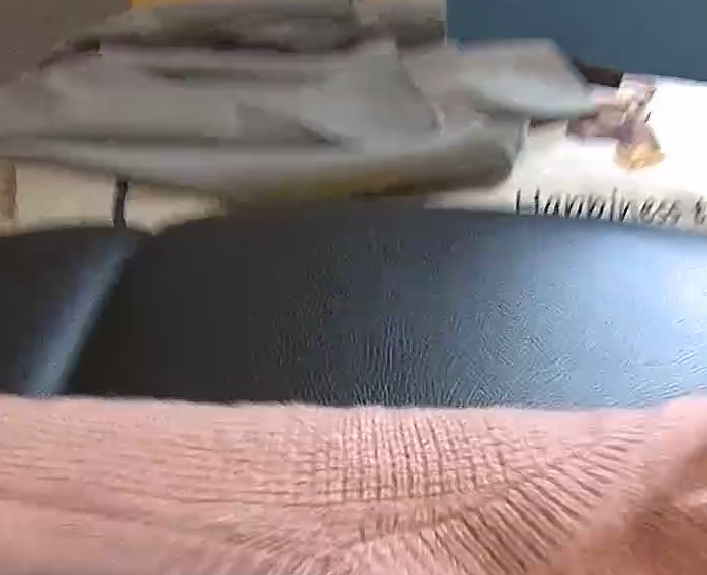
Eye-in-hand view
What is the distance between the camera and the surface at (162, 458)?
13.4 cm
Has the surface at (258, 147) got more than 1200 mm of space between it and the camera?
no
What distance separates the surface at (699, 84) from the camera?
68.2 cm
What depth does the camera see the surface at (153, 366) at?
21.4 cm
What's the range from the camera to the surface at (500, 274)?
25.0 cm
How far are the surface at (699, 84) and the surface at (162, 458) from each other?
79.3 cm
